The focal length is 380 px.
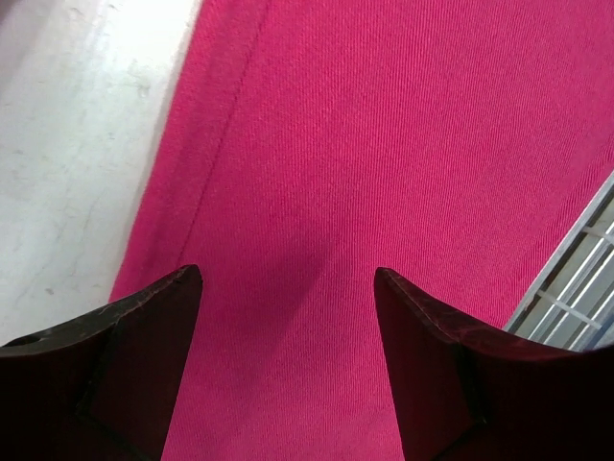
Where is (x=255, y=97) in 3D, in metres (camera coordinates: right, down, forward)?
(-0.017, -0.052, 0.144)

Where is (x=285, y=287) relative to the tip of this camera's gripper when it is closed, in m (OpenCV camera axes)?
(-0.001, 0.009, 0.030)

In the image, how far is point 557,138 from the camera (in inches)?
7.75

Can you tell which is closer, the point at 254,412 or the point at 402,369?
the point at 402,369

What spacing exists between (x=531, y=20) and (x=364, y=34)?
0.083m

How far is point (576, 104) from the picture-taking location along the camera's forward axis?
7.57 inches

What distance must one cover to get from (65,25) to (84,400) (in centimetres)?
11.6

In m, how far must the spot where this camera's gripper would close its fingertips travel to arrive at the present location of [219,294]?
0.039

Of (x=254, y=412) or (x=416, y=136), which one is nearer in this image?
(x=416, y=136)

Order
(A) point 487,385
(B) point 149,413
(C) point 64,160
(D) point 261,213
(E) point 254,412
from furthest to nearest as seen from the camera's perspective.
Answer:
(E) point 254,412 > (D) point 261,213 > (C) point 64,160 > (B) point 149,413 > (A) point 487,385

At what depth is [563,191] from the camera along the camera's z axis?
0.696ft

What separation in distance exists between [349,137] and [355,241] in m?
0.049

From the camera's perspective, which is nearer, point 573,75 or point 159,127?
point 159,127

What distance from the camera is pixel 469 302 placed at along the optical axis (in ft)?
0.721

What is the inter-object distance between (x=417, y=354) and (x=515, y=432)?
3.9cm

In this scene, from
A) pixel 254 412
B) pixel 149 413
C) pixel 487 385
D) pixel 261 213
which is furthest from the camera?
pixel 254 412

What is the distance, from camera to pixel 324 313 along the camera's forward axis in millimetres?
191

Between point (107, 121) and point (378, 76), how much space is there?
10.7cm

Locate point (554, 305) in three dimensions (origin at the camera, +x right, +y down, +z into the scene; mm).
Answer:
(172, 48, 252)

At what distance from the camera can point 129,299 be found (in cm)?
10.7

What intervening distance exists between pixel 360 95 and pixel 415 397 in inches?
4.59

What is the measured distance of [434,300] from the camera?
4.17 inches

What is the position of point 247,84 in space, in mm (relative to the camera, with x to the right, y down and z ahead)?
(-20, -56, 142)

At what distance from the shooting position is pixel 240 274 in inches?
6.68

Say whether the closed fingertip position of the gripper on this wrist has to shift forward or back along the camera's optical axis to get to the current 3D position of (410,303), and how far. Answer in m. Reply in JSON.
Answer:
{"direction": "back", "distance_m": 0.046}

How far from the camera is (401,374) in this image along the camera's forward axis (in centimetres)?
11.2

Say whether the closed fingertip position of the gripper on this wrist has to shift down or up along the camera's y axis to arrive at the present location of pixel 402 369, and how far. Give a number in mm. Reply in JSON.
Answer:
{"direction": "down", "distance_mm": 23}
